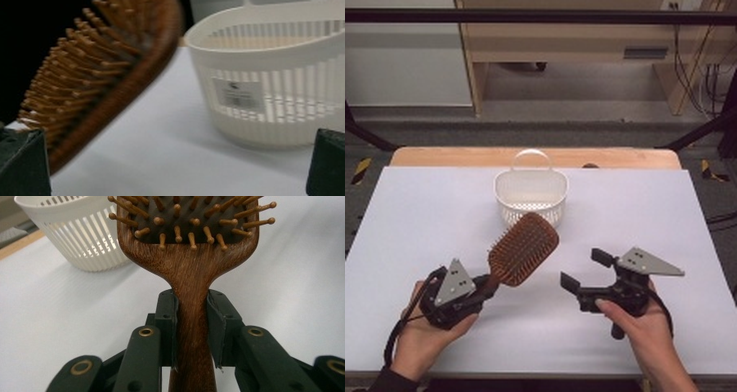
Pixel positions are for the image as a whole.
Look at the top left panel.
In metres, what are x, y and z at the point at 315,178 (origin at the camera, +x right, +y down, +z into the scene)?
(0.045, 0.025, 0.094)

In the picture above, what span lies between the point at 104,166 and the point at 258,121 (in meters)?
0.171

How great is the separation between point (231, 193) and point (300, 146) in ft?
0.261

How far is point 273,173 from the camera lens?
250 mm

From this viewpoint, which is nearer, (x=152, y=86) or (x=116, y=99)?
(x=116, y=99)

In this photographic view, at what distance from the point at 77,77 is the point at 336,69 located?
0.624 ft

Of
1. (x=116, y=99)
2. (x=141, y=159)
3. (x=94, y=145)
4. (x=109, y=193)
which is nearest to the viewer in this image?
(x=116, y=99)

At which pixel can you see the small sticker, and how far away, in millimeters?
[239,94], 257 millimeters

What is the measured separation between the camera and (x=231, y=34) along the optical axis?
1.148 ft

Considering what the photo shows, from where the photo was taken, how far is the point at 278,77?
231 mm

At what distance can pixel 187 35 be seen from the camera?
0.309m

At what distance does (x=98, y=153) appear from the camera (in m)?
0.343

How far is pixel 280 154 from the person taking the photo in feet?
0.874

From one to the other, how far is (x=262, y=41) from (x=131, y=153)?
0.193 meters

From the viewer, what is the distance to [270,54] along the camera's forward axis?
0.733 ft

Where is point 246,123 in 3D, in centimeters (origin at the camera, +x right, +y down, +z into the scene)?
(6.7, 2.3, 27.2)

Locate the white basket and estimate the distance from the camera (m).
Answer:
(282,62), 0.225 m

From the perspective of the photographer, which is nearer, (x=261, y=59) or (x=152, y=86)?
(x=261, y=59)

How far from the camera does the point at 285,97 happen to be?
239mm
